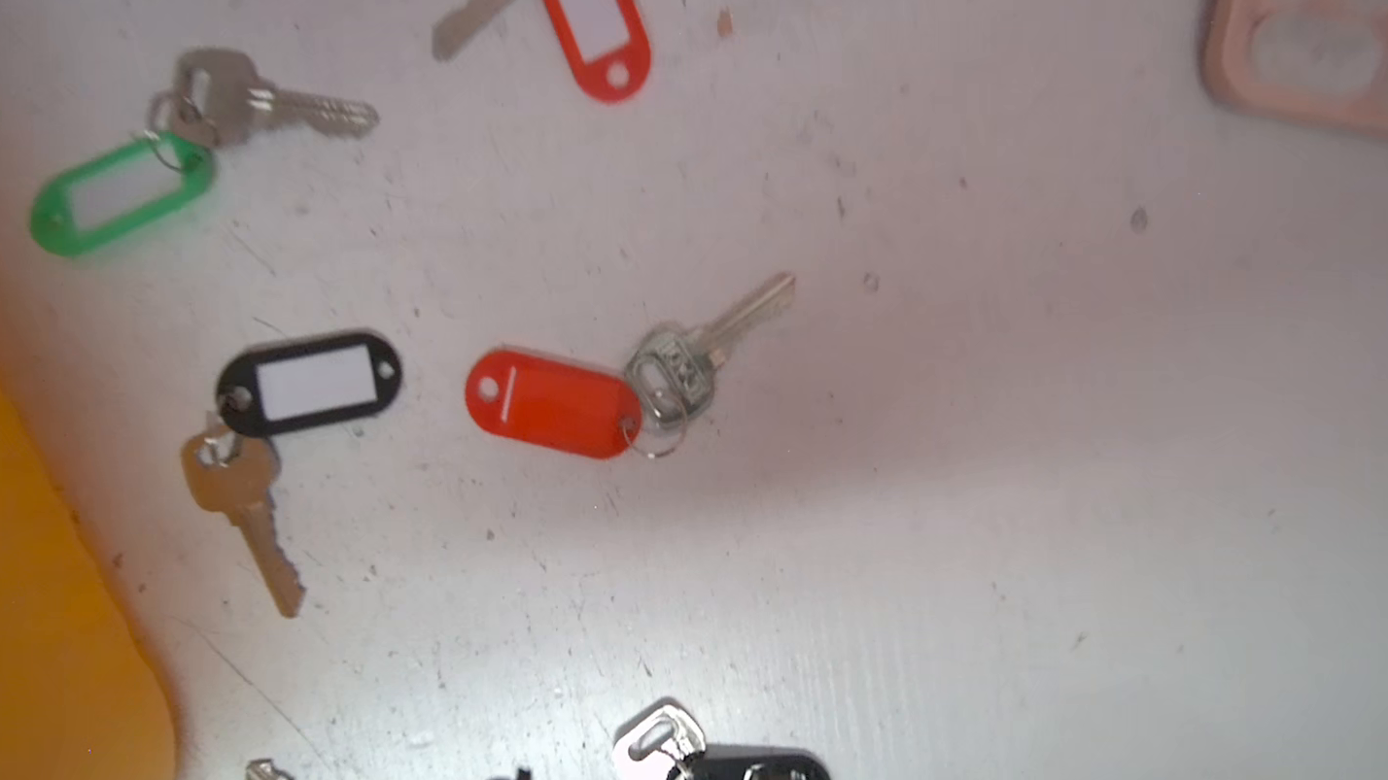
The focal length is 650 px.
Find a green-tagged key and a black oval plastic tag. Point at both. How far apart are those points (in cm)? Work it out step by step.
Green-tagged key: pixel (119, 191), depth ≈ 17.6 cm
Black oval plastic tag: pixel (313, 382), depth ≈ 18.0 cm
Gap in the image plane ≈ 6.9 cm
Depth gap = 18.0 - 17.6 = 0.4 cm
Distance = sqrt(gap in the image plane^2 + depth gap^2) = sqrt(6.9^2 + 0.4^2) = 6.9 cm
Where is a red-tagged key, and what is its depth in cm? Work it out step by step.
Position in the image: (546, 402)
Edges: (466, 382), (640, 424)
Size in pixels = sqrt((640 - 466)^2 + (424 - 382)^2) = 179 px
Physical size ≈ 4.9 cm
Distance = focal length * physical size / size in pixels = 650 * 4.9 / 179 = 17.8 cm
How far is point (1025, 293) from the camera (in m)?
0.187
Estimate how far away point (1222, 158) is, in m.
0.186
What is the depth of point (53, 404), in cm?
18.0
